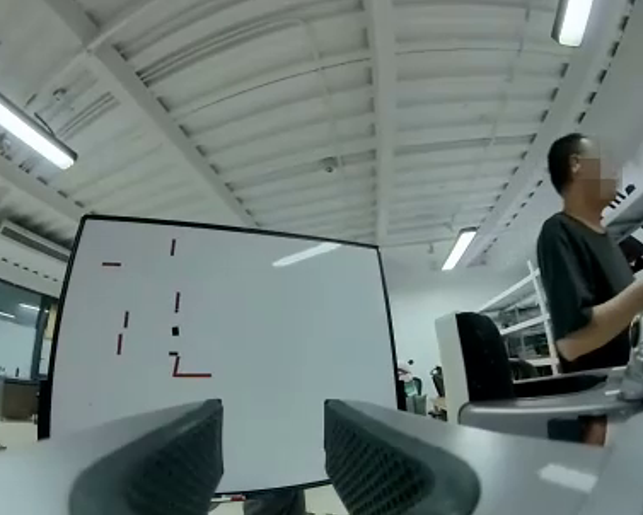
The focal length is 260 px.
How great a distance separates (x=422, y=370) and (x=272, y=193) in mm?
3315

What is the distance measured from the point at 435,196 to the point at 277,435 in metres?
3.140

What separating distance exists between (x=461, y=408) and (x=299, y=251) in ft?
2.901

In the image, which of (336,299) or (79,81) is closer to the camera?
(336,299)

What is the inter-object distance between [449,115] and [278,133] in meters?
1.431

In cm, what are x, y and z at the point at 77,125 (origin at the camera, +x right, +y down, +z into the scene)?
(-185.8, -111.7, 138.2)

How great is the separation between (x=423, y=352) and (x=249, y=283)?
373.6 centimetres

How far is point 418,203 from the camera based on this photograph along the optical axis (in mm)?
3201

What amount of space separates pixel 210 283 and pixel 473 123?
2.510 metres

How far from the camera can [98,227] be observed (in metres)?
0.699

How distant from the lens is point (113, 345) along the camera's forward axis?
0.588m

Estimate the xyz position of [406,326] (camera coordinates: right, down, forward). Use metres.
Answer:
(1.374, 1.076, 3.985)

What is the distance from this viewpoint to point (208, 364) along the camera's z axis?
2.277ft

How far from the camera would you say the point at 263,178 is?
2462 millimetres

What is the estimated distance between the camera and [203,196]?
2537mm

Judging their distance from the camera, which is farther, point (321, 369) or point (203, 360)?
point (321, 369)

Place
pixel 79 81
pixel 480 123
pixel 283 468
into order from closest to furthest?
pixel 283 468 < pixel 79 81 < pixel 480 123

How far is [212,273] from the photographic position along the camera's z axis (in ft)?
2.682

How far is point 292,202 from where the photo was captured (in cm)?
288.5

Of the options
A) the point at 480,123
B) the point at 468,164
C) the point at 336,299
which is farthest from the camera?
the point at 468,164

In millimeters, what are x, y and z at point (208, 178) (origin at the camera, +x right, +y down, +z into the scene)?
(-999, -741, 2154)

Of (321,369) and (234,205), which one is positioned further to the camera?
(234,205)

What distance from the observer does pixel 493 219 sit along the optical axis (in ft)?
11.290
